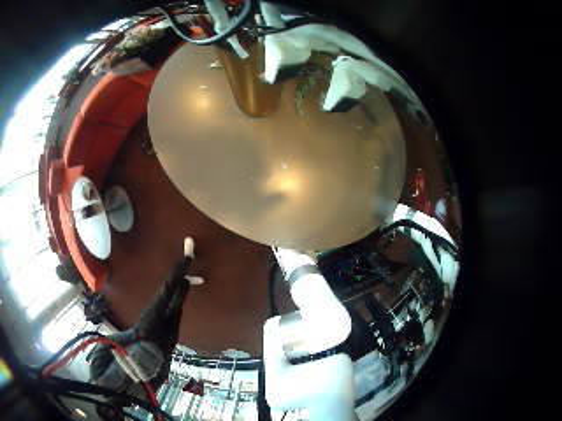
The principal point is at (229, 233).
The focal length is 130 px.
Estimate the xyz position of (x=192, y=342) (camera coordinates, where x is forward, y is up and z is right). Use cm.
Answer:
(236.6, -249.1, -81.3)

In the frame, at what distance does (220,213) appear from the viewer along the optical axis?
343 mm

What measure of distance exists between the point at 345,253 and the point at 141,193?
169.0 centimetres

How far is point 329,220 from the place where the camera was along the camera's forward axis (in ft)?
0.97

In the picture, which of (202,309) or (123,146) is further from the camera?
(202,309)

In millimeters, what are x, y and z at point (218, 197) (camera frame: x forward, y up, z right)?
(328, 93, -24)

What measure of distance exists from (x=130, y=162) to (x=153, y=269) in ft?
4.47

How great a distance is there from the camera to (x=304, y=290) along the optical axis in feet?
0.79

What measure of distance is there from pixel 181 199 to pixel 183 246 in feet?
1.66

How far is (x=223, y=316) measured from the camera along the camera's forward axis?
1.74 metres

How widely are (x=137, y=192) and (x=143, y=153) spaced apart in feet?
1.38

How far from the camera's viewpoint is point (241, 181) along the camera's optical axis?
304 millimetres

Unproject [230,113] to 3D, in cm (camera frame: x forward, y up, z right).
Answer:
(24.2, 28.8, 0.7)

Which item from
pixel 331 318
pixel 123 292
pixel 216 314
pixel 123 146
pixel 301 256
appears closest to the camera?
pixel 331 318

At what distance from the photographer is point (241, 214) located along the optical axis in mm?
335

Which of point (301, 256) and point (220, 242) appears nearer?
point (301, 256)

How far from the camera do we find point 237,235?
4.078 ft

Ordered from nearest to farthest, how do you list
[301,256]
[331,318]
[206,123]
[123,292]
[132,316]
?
[331,318]
[206,123]
[301,256]
[123,292]
[132,316]

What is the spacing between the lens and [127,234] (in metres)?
1.47

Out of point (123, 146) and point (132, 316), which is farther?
point (132, 316)

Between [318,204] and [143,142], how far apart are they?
1.58m

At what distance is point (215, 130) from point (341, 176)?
1.098 feet

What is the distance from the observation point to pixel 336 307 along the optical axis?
172 mm
